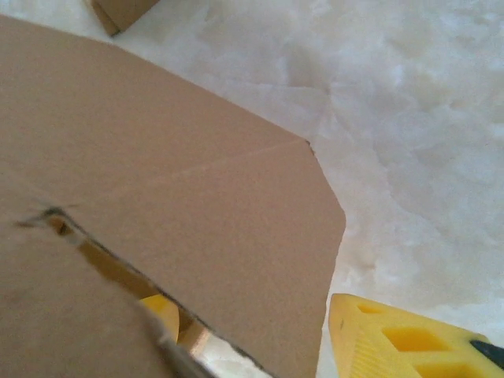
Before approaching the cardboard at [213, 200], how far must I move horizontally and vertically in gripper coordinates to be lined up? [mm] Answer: Shift 14 mm left and 23 mm up.
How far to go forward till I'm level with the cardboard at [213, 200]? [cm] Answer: Still 2.7 cm.
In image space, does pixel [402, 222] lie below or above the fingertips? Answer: In the photo, pixel [402, 222] is above the fingertips.
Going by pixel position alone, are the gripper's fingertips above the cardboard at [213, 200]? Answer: No.
